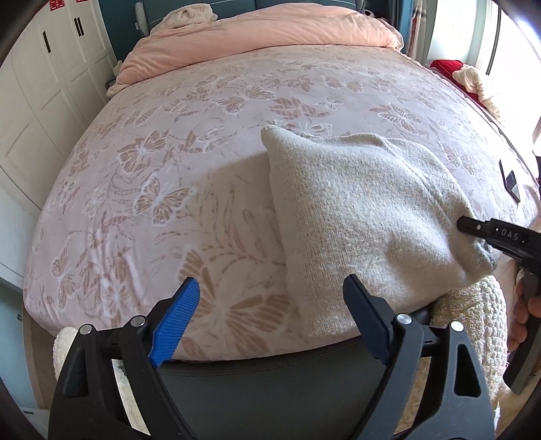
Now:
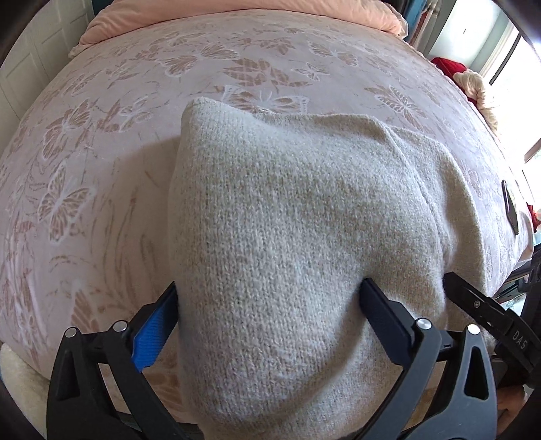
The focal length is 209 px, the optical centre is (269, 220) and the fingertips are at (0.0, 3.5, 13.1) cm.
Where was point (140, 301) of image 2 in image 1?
[246, 247]
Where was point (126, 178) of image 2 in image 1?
[221, 179]
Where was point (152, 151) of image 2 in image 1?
[237, 164]
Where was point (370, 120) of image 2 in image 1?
[373, 136]
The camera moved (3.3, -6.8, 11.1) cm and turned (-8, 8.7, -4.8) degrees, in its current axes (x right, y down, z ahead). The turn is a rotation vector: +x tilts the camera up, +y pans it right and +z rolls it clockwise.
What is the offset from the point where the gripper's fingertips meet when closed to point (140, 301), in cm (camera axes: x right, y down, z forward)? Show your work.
Match in image 1: (246, 247)
Lens distortion: too large to triangulate
Depth ≈ 12.8 cm
Right of the camera ≈ -9.9 cm
Down from the camera ≈ 6.2 cm
Offset = (right, down, depth) - fingertips = (-9.9, 6.2, 12.8) - (0.0, 3.5, 13.1) = (-9.9, 2.7, -0.3) cm
Is that point where the fingertips would close? no
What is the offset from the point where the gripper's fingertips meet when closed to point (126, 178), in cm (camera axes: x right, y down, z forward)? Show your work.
Match in image 1: (221, 179)
Lens distortion: too large to triangulate
Depth ≈ 16.7 cm
Right of the camera ≈ -14.1 cm
Down from the camera ≈ -4.2 cm
Offset = (right, down, depth) - fingertips = (-14.1, -4.2, 16.7) - (0.0, 3.5, 13.1) = (-14.1, -7.7, 3.6) cm
Is that point where the fingertips would close? no
